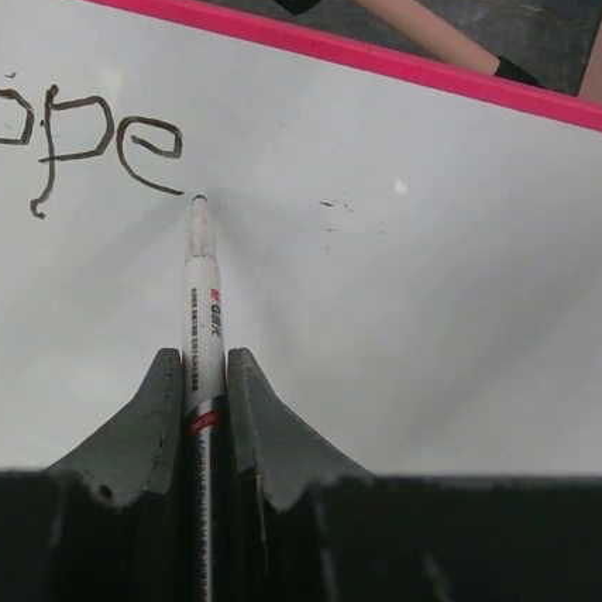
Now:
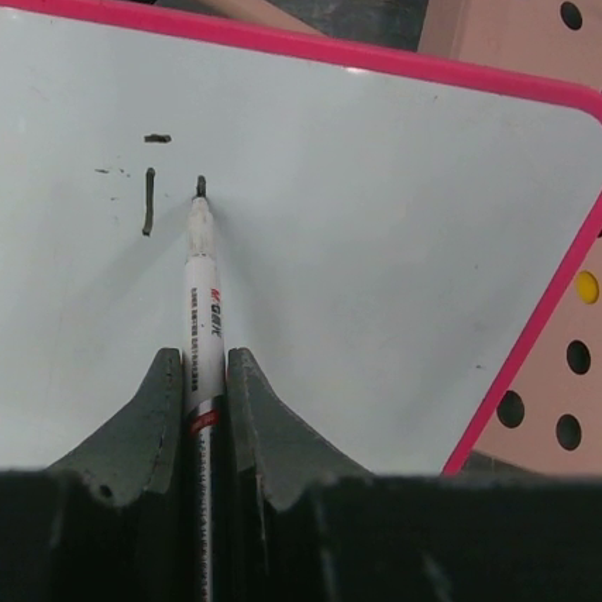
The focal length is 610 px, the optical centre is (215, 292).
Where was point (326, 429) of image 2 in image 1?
[477, 457]
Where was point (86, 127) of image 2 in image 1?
[319, 162]
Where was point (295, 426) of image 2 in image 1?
on the gripper
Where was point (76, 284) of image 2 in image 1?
[271, 301]
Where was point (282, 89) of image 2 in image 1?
[522, 145]
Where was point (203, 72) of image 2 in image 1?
[448, 123]
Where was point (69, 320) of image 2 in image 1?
[255, 333]
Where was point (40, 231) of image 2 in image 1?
[248, 251]
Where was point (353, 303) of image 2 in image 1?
[536, 347]
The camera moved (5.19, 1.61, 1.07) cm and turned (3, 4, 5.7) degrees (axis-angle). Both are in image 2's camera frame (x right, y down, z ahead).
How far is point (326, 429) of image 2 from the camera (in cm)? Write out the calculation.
In image 1: (477, 457)
Lens distortion: small
Without the rotation = (477, 457) rotated by (-3, -4, -5.7) degrees = (448, 462)
Shift in x = 448 − 326 = 122 px
Pixels from centre = 448 − 215 = 233 px
Depth = (focal length × move right − pixels from centre × move ahead) ÷ shift = (610 × 5.19 − 233 × 1.07) ÷ 122 = (3165.9 − 249.31) ÷ 122 = 2916.59 ÷ 122 = 23.9 cm
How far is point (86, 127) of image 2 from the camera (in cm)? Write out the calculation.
In image 1: (319, 162)
Lens distortion: small
Without the rotation = (319, 162) rotated by (-3, -4, -5.7) degrees = (263, 189)
Shift in x = 263 − 86 = 177 px
Pixels from centre = 263 − 215 = 48 px
Depth = (focal length × move right − pixels from centre × move ahead) ÷ shift = (610 × 5.19 − 48 × 1.07) ÷ 177 = (3165.9 − 51.36) ÷ 177 = 3114.54 ÷ 177 = 17.6 cm
